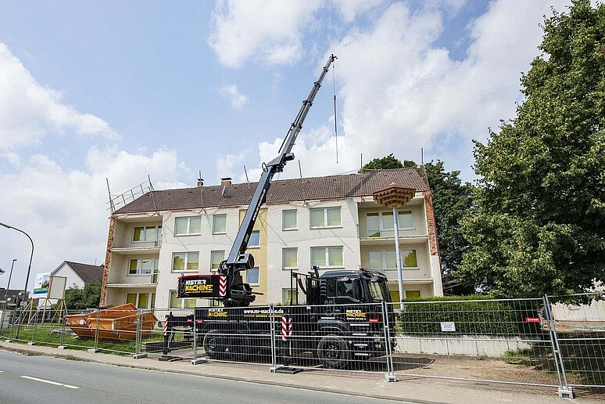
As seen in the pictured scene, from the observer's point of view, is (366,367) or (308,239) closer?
(366,367)

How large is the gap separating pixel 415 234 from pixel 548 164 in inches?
691

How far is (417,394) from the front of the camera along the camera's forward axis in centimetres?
791

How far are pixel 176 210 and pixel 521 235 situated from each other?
84.6 ft

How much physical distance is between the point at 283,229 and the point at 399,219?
8268 mm

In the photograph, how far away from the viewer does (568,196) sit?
31.9ft

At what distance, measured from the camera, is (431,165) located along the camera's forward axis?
117ft

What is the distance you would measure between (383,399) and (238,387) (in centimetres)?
332

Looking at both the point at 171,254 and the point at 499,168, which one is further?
the point at 171,254

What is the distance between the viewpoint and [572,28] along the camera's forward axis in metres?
12.9

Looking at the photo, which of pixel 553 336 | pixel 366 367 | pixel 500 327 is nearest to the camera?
pixel 553 336

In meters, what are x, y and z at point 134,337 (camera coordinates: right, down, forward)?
(-7.26, 5.84, 16.95)

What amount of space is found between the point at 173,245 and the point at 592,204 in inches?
1050

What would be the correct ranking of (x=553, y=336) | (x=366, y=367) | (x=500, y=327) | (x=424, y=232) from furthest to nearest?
(x=424, y=232)
(x=366, y=367)
(x=500, y=327)
(x=553, y=336)

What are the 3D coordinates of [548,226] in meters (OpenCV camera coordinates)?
(5.97, 0.60, 9.52)

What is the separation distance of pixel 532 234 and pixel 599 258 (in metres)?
1.72

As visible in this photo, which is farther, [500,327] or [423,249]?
[423,249]

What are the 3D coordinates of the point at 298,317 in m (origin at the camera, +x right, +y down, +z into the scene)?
(-0.10, 3.39, 11.52)

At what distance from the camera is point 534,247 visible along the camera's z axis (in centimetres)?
955

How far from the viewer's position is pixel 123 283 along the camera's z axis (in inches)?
1224

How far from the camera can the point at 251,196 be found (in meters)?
30.4

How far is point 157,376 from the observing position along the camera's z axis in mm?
10195

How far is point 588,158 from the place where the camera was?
894cm
